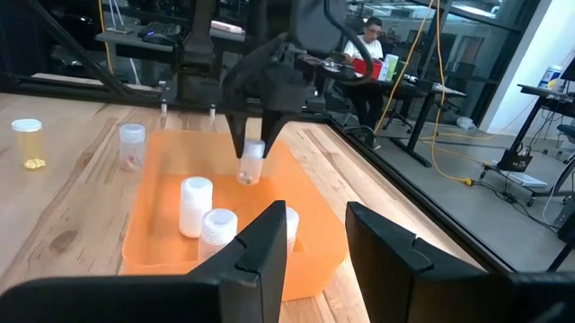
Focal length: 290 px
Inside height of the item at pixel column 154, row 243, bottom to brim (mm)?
64
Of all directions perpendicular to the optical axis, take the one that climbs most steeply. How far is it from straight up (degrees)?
25
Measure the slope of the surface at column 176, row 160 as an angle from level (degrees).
87
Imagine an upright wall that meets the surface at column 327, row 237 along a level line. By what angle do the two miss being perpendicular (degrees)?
83
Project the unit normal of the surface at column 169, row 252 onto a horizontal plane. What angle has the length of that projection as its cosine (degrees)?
88
